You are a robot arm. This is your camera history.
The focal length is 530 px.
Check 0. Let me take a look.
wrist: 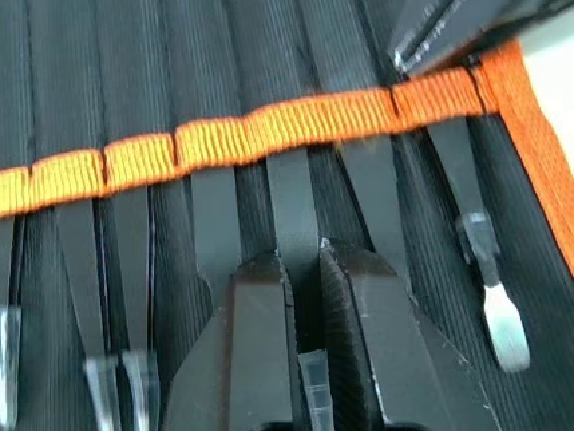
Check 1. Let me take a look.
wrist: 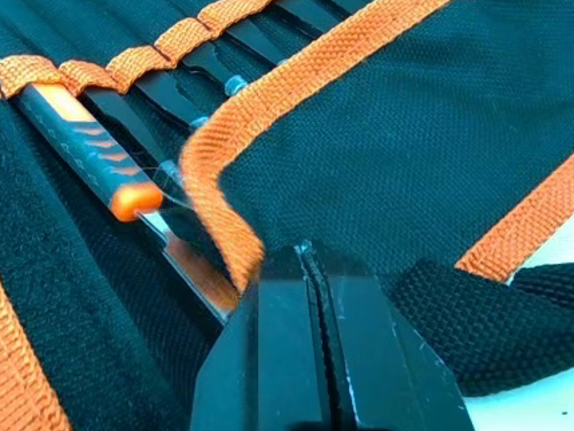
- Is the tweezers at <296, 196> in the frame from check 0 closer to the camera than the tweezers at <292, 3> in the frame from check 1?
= yes
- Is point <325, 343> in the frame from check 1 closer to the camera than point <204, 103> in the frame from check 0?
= yes
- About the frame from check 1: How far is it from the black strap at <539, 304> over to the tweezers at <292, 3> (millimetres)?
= 99
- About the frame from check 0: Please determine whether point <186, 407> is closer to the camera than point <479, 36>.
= yes
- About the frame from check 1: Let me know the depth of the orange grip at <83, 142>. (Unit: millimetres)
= 112
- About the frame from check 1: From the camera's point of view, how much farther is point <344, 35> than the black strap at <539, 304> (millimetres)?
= 36
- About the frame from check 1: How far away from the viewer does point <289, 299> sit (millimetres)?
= 74
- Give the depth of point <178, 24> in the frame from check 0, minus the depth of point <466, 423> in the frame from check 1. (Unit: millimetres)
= 61
